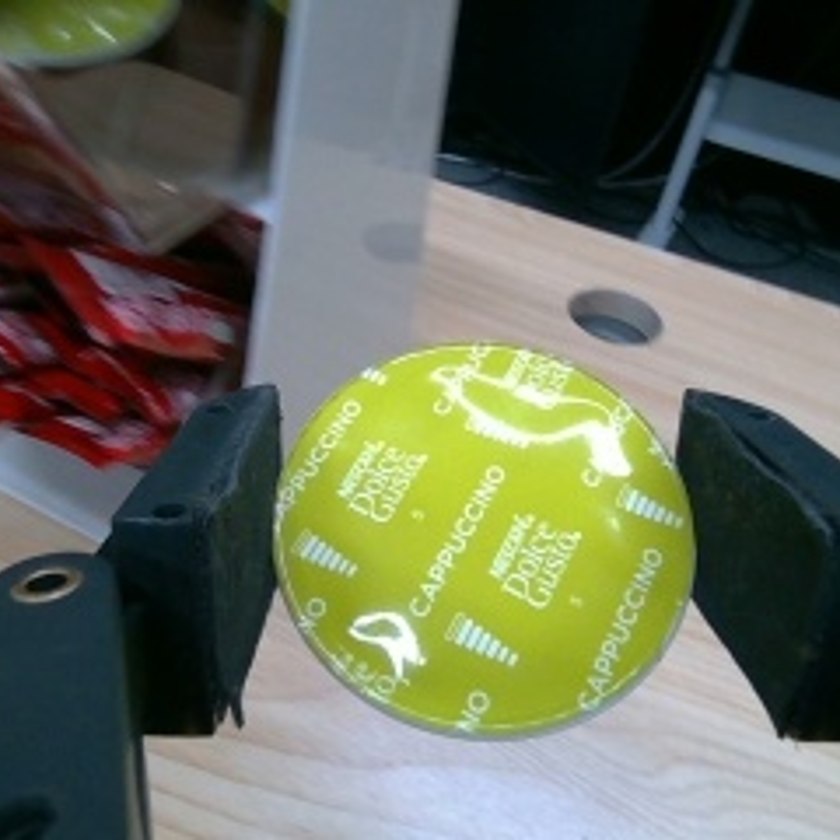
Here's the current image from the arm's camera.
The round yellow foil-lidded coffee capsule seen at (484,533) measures 5 cm across.
